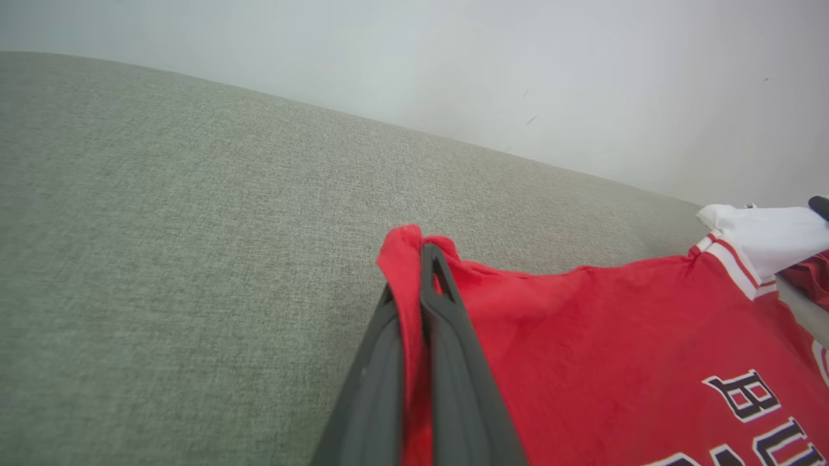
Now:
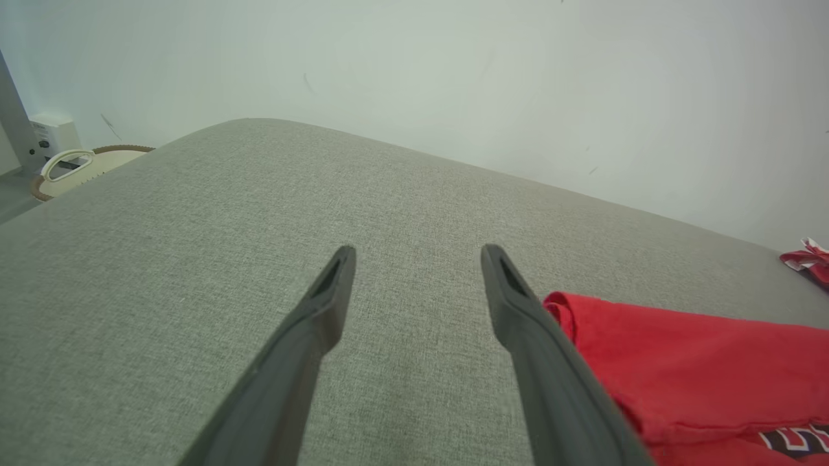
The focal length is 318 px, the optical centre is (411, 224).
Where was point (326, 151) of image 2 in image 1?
[98, 121]
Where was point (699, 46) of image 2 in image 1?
out of view
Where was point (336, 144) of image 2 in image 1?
[129, 103]
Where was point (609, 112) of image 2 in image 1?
[552, 48]
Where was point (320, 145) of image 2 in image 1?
[91, 109]
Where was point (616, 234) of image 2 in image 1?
[579, 237]
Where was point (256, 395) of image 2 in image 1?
on the gripper
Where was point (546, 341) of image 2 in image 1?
on the gripper
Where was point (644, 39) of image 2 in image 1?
out of view
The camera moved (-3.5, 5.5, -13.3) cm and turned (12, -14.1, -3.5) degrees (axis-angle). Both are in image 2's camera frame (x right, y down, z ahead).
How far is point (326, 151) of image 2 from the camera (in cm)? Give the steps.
Match in image 1: (98, 121)
Lens distortion: too large to triangulate
Depth ≈ 35.8 cm
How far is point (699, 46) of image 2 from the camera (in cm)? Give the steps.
Match in image 1: out of view, so can't triangulate
Depth ≈ 46.5 cm
